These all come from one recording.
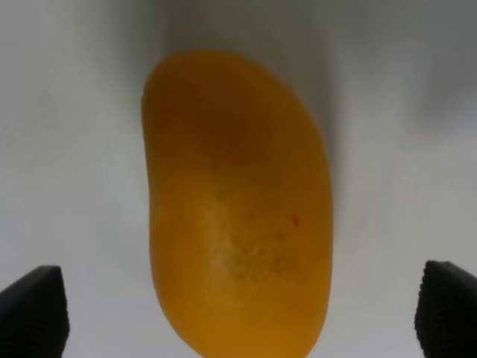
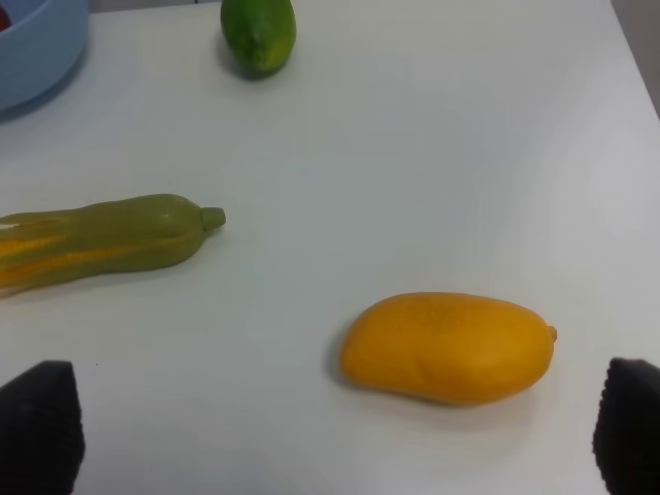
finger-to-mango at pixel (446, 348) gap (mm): 226
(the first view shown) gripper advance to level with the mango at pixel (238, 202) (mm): 9
